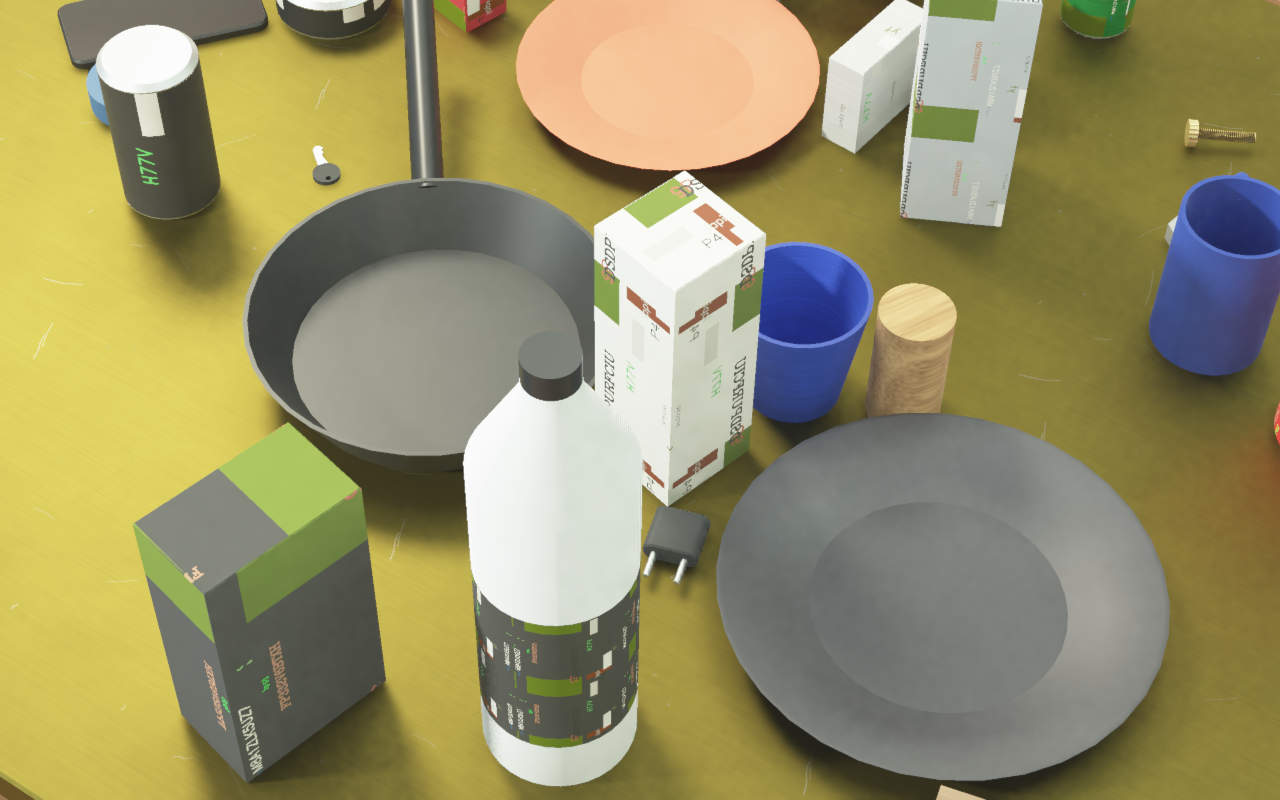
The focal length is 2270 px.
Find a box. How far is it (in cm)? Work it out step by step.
Pixel: (679, 330)
Edge pixels: (595, 339), (757, 337)
Size in pixels = sqrt((757 - 595)^2 + (339 - 337)^2) = 162 px
Actual size: about 9.6 cm
Distance = focal length * actual size / size in pixels = 2270 * 9.6 / 162 = 134.5 cm
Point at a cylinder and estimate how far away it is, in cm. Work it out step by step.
Pixel: (910, 351)
Edge pixels: (903, 412), (921, 284)
Size in pixels = sqrt((921 - 903)^2 + (412 - 284)^2) = 129 px
Actual size: about 8.1 cm
Distance = focal length * actual size / size in pixels = 2270 * 8.1 / 129 = 142.5 cm
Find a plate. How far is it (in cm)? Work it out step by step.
Pixel: (943, 596)
Edge pixels: (717, 596), (1168, 596)
Size in pixels = 1168 - 717 = 451 px
Actual size: about 26.4 cm
Distance = focal length * actual size / size in pixels = 2270 * 26.4 / 451 = 132.9 cm
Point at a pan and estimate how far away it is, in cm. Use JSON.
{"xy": [416, 297], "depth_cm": 149.6}
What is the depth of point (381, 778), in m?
1.263
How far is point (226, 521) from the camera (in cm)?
115.3
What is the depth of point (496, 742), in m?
1.257
